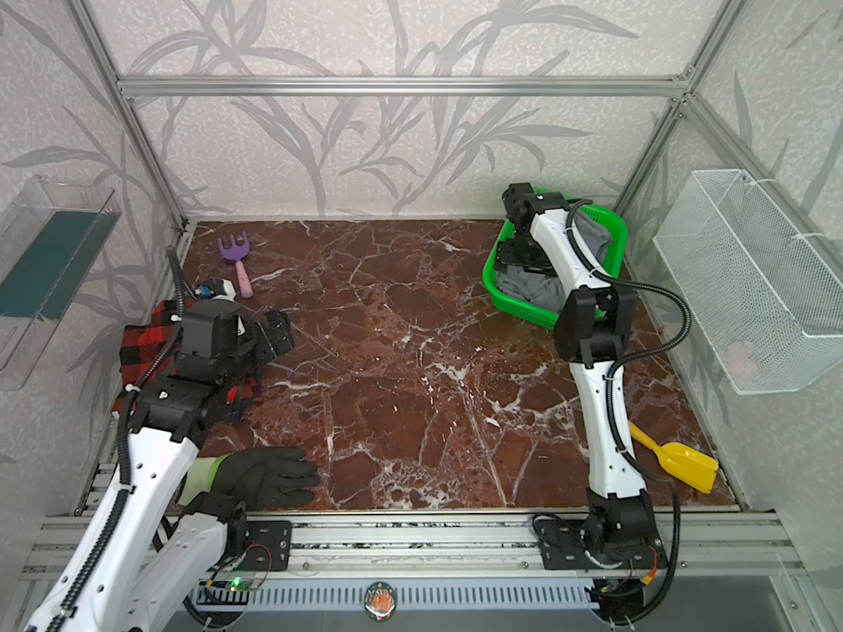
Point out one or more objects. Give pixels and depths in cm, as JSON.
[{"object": "aluminium frame rails", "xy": [359, 546], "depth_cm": 76.7}, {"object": "yellow toy shovel", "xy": [687, 465], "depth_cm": 83.5}, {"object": "black green work glove", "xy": [219, 484], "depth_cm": 81.6}, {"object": "white wire mesh basket", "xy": [766, 323], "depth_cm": 78.8}, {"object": "purple pink toy rake", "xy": [236, 250], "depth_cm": 117.0}]
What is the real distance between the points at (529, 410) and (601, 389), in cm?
25.0
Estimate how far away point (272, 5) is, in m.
0.868
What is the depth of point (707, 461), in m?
0.831
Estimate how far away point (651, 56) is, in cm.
94.8
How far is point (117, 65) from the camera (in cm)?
93.9
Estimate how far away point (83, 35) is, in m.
0.864
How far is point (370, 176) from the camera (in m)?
1.190
